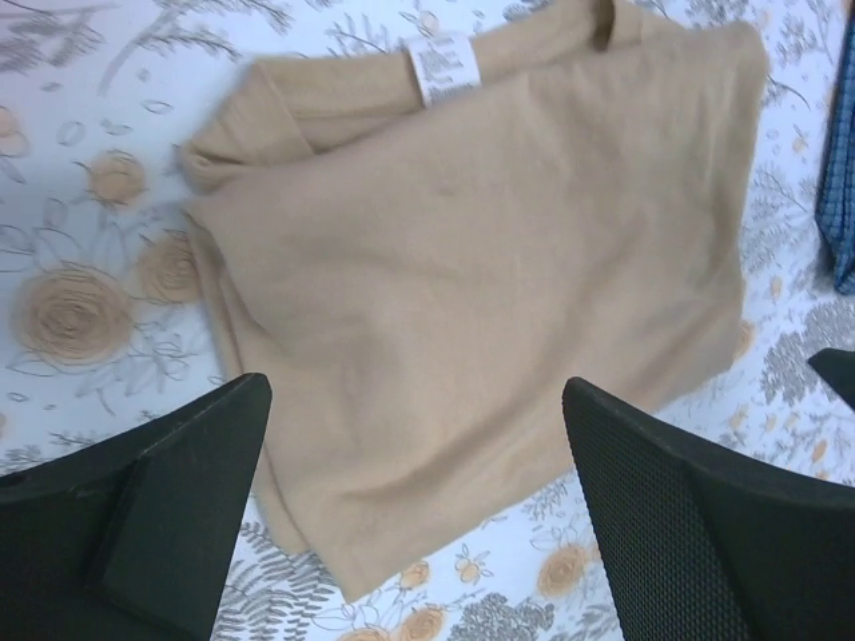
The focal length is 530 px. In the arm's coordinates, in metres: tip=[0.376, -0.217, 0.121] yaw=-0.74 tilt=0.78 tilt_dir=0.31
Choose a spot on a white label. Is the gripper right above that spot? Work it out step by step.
White label: at (444, 59)
Spot straight below the gripper: (327, 329)
Gap right in the image ≈ 0.060 m
Gap up in the image ≈ 0.116 m
Image right, in the arm's axes = (cos(yaw), sin(yaw)) = (cos(-0.74), sin(-0.74)) = (0.738, -0.674)
Image up, in the arm's axes = (-sin(yaw), cos(yaw)) = (0.674, 0.738)
Move = gap right × image right + gap up × image up = 0.060 × (0.738, -0.674) + 0.116 × (0.674, 0.738) = (0.122, 0.045) m
Goal = tip + move = (0.376, -0.217) + (0.122, 0.045) = (0.498, -0.172) m
Length of the move = √(0.122² + 0.045²) = 0.130 m
Lined up (within 0.02 m)? 0.130 ≥ 0.02, so no
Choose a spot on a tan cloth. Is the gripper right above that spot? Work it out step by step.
Tan cloth: at (512, 239)
Spot straight below the gripper: (327, 329)
Gap right in the image ≈ 0.097 m
Gap up in the image ≈ 0.036 m
Image right, in the arm's axes = (cos(yaw), sin(yaw)) = (cos(-0.74), sin(-0.74)) = (0.738, -0.674)
Image up, in the arm's axes = (-sin(yaw), cos(yaw)) = (0.674, 0.738)
Move = gap right × image right + gap up × image up = 0.097 × (0.738, -0.674) + 0.036 × (0.674, 0.738) = (0.096, -0.039) m
Goal = tip + move = (0.376, -0.217) + (0.096, -0.039) = (0.472, -0.256) m
Length of the move = √(0.096² + (-0.039)²) = 0.104 m
Lined up (within 0.02 m)? 0.104 ≥ 0.02, so no
